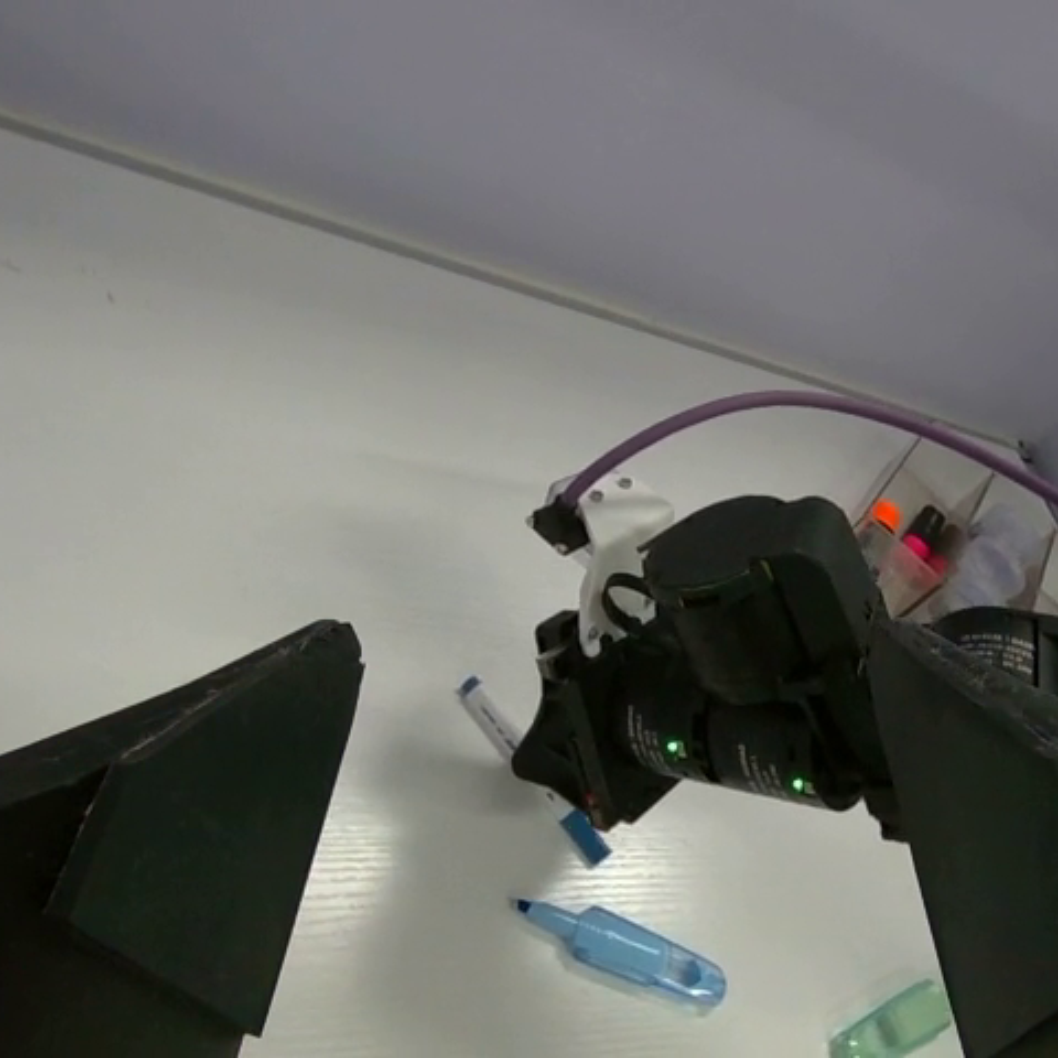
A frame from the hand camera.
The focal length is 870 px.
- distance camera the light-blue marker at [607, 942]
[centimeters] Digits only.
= 42.6
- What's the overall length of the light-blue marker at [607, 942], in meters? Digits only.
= 0.120
